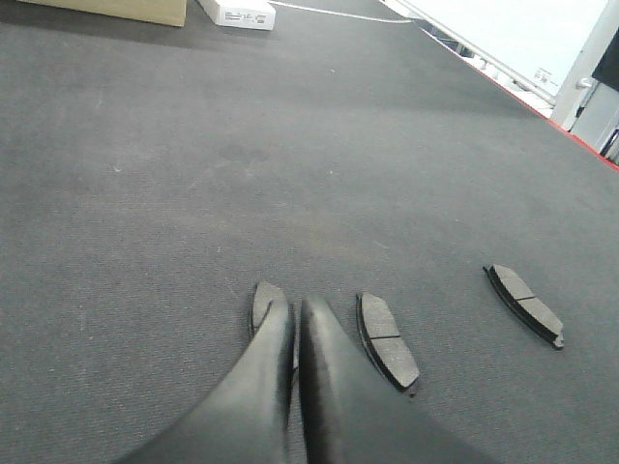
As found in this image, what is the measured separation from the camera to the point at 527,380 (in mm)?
444

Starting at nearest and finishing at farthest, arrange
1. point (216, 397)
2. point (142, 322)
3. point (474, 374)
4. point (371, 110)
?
point (216, 397), point (142, 322), point (474, 374), point (371, 110)

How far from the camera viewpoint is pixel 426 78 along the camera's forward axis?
1.115 meters

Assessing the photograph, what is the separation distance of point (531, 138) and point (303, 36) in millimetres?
571

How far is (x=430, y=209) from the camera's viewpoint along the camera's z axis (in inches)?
25.44

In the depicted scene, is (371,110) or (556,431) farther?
(371,110)

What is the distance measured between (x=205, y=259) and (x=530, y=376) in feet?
1.071

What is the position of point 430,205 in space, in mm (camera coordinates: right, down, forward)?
(183, -9, 654)

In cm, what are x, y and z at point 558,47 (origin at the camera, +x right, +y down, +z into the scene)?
(59.8, -37.6, 109.9)

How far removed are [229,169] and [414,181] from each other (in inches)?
10.77

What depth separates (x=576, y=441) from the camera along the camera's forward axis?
1.324 ft

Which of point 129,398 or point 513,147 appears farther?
point 513,147

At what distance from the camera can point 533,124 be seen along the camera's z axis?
1025 mm

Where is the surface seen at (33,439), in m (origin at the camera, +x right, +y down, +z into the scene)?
(-0.169, 0.146, 0.307)

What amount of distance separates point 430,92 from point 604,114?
0.378 m

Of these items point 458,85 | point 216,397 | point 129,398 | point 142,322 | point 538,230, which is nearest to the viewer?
point 216,397

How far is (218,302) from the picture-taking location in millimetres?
432

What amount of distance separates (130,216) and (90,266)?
81 mm

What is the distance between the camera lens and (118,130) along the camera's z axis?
2.057ft

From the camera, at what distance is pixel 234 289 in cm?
44.8

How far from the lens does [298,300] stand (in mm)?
454

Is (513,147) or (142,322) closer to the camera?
(142,322)

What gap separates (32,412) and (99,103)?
463mm
